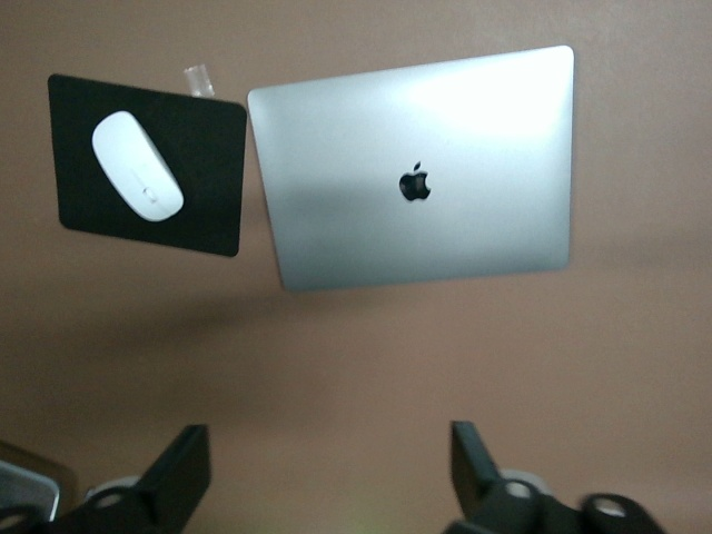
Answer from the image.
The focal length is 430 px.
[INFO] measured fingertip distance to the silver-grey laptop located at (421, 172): 31.6 cm
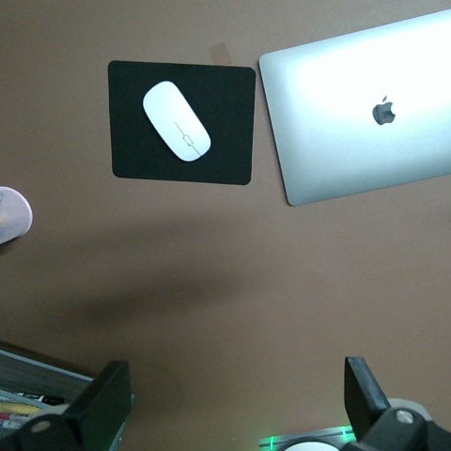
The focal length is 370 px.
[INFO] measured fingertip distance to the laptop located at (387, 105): 44.3 cm
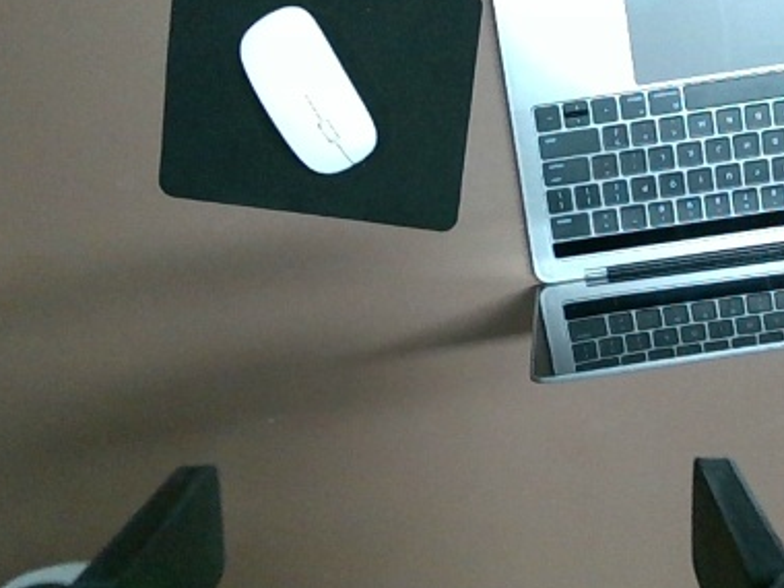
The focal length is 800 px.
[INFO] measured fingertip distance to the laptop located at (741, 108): 41.0 cm
